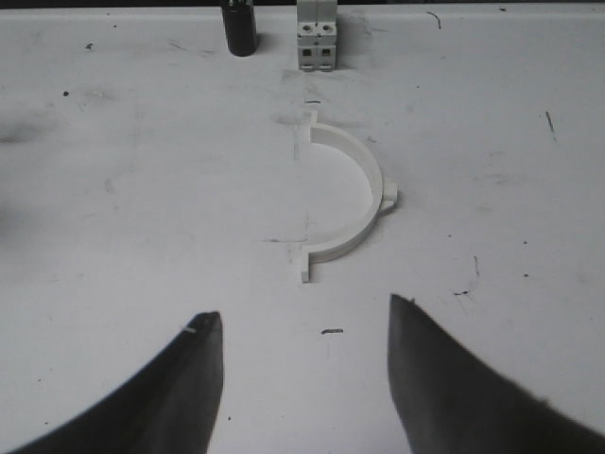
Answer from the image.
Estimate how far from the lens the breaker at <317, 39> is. Roughly 419 millimeters.
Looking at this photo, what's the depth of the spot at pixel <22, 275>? Roughly 355 millimeters.
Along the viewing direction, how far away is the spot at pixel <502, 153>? Roughly 398 millimeters.
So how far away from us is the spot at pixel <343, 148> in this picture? Roughly 401 millimeters.
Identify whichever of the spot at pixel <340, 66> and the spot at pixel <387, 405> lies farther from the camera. The spot at pixel <340, 66>.
